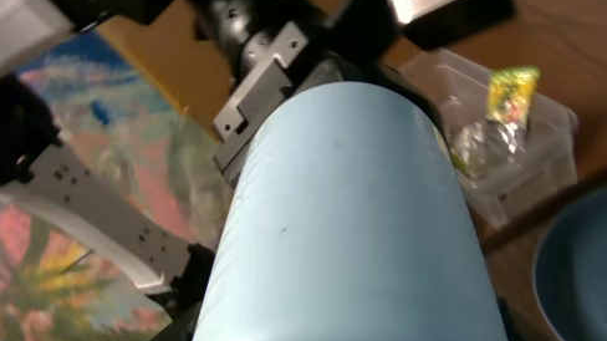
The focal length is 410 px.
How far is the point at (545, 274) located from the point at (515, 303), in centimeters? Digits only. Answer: 5.4
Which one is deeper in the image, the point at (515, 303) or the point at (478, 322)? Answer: point at (515, 303)
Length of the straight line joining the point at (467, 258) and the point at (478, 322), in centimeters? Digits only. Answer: 1.4
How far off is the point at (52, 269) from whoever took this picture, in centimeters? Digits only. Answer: 123.9
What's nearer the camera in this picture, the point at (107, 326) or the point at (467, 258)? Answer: point at (467, 258)
